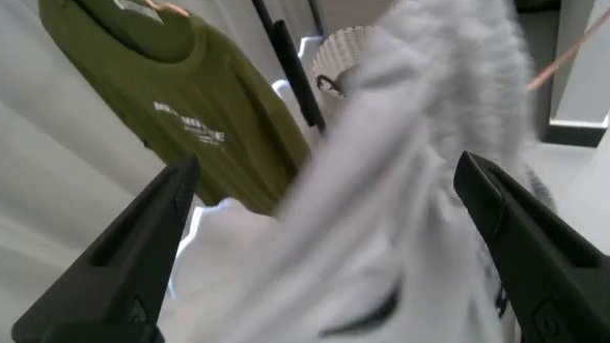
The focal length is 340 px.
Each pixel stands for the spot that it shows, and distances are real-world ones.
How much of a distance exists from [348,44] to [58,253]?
1.162m

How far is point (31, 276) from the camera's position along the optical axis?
0.939 meters

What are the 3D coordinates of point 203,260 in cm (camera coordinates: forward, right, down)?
(135.5, -41.0, 36.3)

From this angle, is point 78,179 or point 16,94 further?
point 78,179

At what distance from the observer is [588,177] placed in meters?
1.068

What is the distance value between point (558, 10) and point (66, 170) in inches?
81.23

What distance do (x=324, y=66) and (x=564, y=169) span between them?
34.26 inches

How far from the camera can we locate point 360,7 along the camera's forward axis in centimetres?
164.5

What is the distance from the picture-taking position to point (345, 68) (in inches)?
50.08

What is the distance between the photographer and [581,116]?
105.5 centimetres

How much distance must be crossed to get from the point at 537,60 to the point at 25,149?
1.864 m

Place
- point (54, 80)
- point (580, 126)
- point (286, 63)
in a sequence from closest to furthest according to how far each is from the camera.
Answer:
point (286, 63) < point (54, 80) < point (580, 126)

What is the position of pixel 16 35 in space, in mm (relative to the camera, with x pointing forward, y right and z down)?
(826, -729, -344)

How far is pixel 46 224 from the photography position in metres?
0.937

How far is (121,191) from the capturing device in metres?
1.141

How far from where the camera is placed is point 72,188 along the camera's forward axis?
0.997 metres

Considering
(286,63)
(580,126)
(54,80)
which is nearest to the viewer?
(286,63)

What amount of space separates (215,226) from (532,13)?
5.822 feet

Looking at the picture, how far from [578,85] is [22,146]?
5.180ft

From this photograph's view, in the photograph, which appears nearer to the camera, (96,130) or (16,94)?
(16,94)

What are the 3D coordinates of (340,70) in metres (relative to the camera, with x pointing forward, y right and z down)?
(1.259, 0.134, -0.376)

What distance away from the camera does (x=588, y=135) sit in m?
1.082
